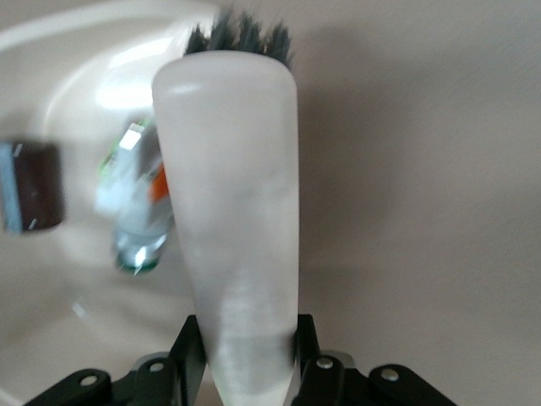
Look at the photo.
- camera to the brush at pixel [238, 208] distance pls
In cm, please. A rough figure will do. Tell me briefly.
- Looks like 12 centimeters.
